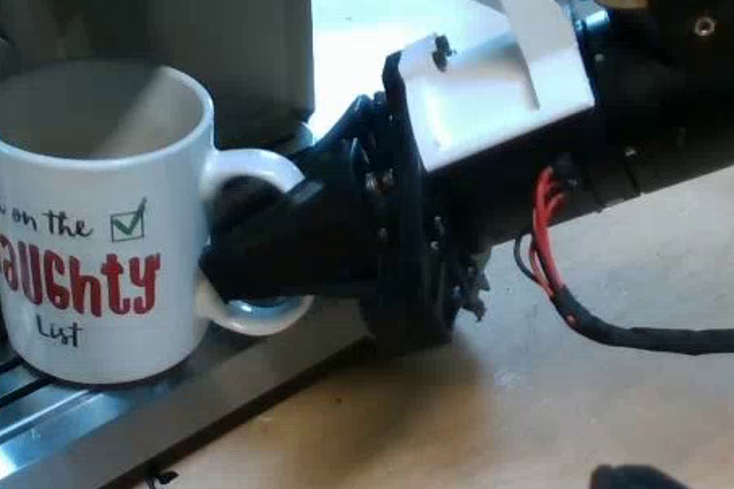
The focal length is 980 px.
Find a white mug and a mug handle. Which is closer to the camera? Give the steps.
White mug: at (102, 165), depth ≈ 30.4 cm
Mug handle: at (250, 319), depth ≈ 36.5 cm
Depths: 30.4 < 36.5
Closer to the camera: white mug
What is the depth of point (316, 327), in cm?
41.7
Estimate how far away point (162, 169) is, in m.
0.313
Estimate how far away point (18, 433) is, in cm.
35.1
